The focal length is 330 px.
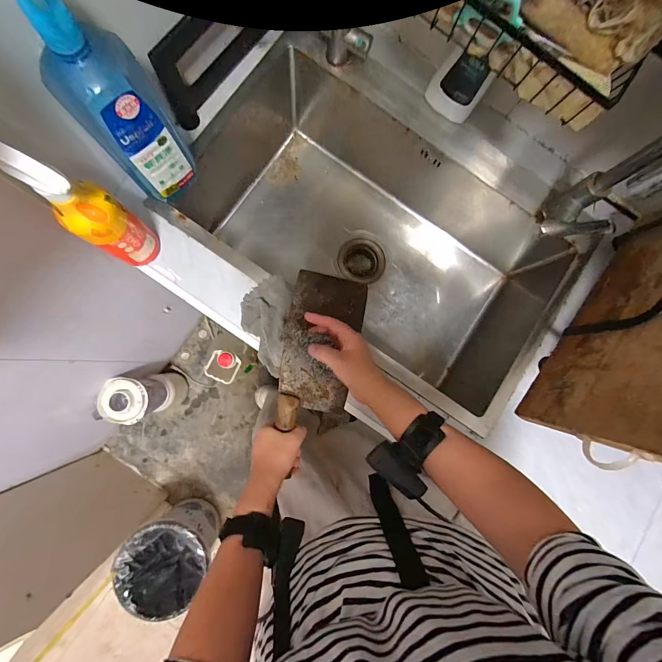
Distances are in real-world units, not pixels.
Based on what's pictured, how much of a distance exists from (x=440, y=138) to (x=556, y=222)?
0.255 m

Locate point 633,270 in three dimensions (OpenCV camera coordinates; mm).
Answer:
(423, -85, 459)

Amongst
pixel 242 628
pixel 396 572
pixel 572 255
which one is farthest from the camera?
pixel 572 255

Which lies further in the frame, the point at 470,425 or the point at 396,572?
the point at 470,425

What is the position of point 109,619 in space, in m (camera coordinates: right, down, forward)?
(-0.762, 0.992, 1.130)

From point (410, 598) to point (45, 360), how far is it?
0.863 m

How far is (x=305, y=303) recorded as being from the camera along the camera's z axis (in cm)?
51.8

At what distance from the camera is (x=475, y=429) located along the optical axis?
53.8cm

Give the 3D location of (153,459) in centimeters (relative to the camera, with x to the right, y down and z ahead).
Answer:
(-63.6, 46.1, 117.3)

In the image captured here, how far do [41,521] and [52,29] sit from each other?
1.025 m

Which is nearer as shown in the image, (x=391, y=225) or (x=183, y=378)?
(x=391, y=225)

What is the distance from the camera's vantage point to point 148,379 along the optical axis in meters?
1.037

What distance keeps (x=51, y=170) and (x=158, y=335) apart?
752mm

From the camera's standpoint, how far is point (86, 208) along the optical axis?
37.1cm

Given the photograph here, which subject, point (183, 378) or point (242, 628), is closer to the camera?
point (242, 628)

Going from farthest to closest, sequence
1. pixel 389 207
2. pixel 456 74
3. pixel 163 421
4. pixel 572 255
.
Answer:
pixel 163 421
pixel 389 207
pixel 572 255
pixel 456 74

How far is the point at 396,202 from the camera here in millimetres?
751

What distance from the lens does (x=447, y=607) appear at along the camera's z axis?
0.259 meters

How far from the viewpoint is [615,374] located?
1.252 ft

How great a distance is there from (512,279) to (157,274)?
71.5 cm

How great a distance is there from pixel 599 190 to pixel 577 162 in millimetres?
130

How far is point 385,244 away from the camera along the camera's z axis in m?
0.750

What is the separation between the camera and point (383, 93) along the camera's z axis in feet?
1.937
